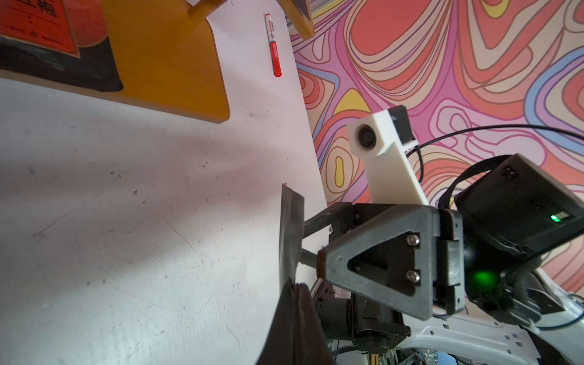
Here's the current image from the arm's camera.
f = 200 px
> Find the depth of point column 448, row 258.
141mm.
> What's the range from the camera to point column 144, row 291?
153mm.
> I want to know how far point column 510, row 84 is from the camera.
489mm.
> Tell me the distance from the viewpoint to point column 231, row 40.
332mm.
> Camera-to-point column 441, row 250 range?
144mm.
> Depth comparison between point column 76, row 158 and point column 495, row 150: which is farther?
Point column 495, row 150.
